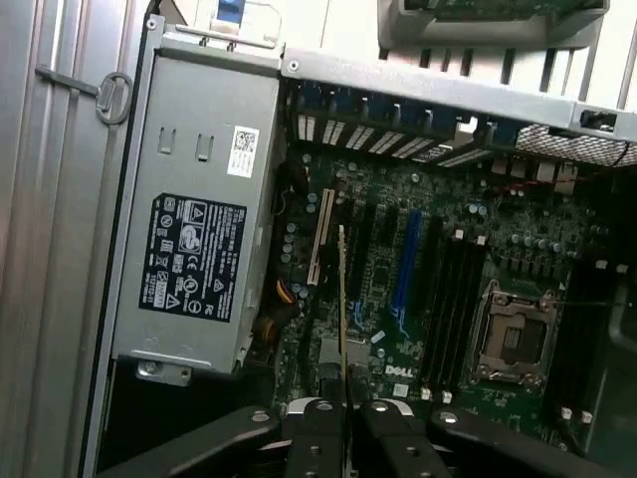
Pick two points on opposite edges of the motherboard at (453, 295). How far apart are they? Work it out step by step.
Real size ≈ 27.1 cm
Edges: (279, 276), (562, 308)
Size in the image = √((562 - 279)² + (308 - 276)²) = 285 px
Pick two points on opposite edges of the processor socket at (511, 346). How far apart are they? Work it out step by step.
Real size ≈ 8.3 cm
Edges: (507, 381), (519, 296)
Size in the image = √((519 - 507)² + (381 - 296)²) = 86 px
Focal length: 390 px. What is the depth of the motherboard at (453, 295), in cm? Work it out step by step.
Depth = focal length × real size / size in the image = 390 × 27.1 / 285 = 37.1 cm
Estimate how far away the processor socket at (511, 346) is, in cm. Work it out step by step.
Depth = focal length × real size / size in the image = 390 × 8.3 / 86 = 37.6 cm
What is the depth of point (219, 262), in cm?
21.3
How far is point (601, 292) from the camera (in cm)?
37.0
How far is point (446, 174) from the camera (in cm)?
36.1
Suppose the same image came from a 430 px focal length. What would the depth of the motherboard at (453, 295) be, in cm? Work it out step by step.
Depth = focal length × real size / size in the image = 430 × 27.1 / 285 = 40.9 cm
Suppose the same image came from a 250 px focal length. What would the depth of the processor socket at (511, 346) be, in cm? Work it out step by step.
Depth = focal length × real size / size in the image = 250 × 8.3 / 86 = 24.1 cm
